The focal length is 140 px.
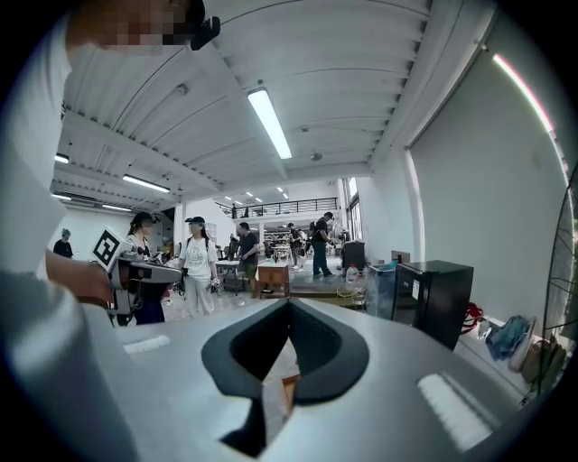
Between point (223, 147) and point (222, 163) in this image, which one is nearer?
point (223, 147)

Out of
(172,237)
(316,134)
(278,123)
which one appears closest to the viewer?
(278,123)

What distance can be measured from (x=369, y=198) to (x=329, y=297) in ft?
8.14

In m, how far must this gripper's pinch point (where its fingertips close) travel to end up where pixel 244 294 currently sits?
3.44

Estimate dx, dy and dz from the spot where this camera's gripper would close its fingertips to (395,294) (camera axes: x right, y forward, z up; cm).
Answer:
(80.6, 71.6, -43.8)

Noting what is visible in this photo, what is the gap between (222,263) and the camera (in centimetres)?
311.0

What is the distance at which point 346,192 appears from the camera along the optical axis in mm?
5201

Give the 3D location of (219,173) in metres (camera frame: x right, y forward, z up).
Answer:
(-1.618, 2.855, 1.308)

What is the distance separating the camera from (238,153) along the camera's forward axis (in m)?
2.22

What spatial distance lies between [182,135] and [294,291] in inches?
133.35

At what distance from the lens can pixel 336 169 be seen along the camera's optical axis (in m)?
2.79

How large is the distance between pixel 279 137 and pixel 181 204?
414.2 cm

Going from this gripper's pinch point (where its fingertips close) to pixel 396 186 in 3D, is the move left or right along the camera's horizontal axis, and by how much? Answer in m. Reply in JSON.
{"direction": "right", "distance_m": 1.709}

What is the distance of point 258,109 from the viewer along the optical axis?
1.06 m

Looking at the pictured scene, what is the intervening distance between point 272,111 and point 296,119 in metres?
0.62

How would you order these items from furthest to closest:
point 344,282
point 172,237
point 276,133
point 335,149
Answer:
point 172,237 > point 344,282 > point 335,149 > point 276,133

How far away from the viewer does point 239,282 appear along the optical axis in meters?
3.24

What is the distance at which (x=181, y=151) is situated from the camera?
5.858 ft

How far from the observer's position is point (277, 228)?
18.240 ft

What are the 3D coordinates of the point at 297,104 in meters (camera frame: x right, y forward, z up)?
(0.098, 1.296, 1.509)

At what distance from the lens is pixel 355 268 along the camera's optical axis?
252.1 centimetres

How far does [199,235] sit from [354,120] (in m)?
2.65

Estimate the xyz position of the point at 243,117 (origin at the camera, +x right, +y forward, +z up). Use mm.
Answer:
(-597, 1432, 1458)

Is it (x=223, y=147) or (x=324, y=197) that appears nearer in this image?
(x=223, y=147)

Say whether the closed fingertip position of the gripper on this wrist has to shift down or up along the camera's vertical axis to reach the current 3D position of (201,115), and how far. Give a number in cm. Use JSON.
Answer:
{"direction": "up", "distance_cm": 150.0}

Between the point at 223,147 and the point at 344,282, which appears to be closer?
the point at 223,147

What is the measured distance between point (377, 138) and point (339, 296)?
2990 mm
